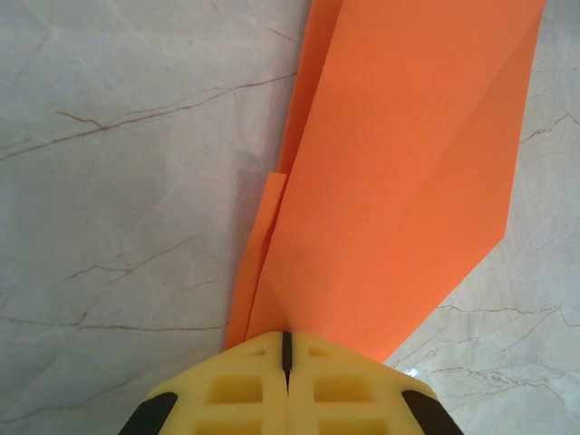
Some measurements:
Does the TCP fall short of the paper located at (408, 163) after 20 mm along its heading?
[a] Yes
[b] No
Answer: [a]
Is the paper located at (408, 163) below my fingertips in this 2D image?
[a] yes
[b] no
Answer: [b]
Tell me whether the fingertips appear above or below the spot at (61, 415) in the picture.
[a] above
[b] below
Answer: [a]
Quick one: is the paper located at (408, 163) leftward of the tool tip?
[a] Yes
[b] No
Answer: [b]
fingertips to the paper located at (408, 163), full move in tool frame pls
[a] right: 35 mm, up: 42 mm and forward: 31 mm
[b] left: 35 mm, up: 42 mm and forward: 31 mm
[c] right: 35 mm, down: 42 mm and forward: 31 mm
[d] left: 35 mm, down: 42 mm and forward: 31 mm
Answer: [a]
